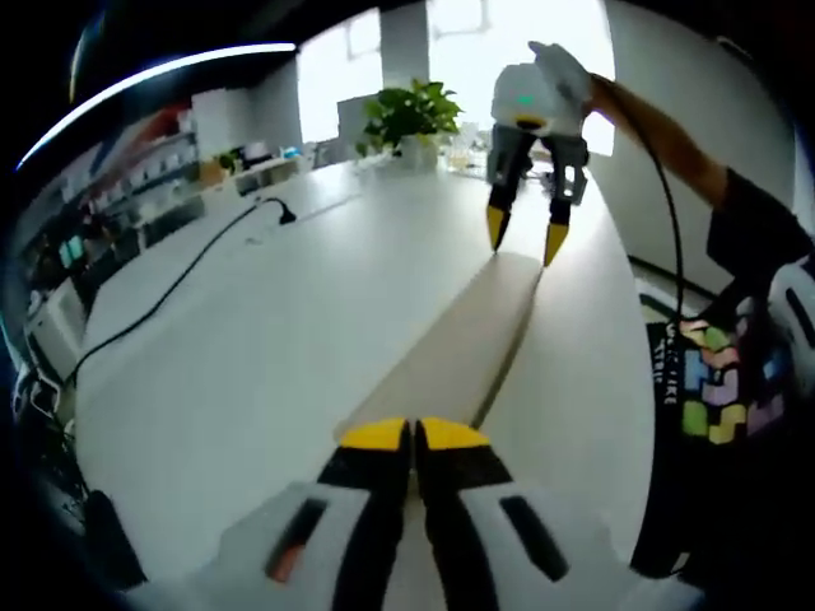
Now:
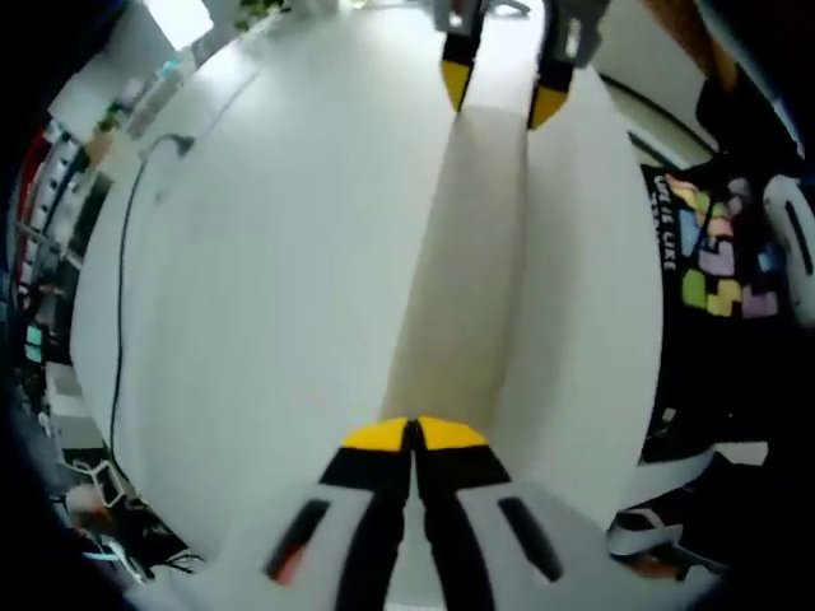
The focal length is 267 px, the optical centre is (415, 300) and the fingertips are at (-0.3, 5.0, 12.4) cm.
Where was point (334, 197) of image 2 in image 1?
[380, 291]
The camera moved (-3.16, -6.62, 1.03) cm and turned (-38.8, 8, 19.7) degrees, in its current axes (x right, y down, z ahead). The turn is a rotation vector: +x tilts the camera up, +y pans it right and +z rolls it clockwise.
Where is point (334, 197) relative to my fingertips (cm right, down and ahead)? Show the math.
Match in image 1: (380, 291)
Lens distortion: too large to triangulate
Depth ≈ 18.5 cm
Right of the camera ≈ -6.2 cm
Down from the camera ≈ -7.8 cm
From the fingertips = (right, down, depth) − fingertips = (-6.2, -7.8, 18.5) − (-0.3, 5.0, 12.4) = (-5.9, -12.8, 6.1) cm
Would closing now pinch that exact spot? no
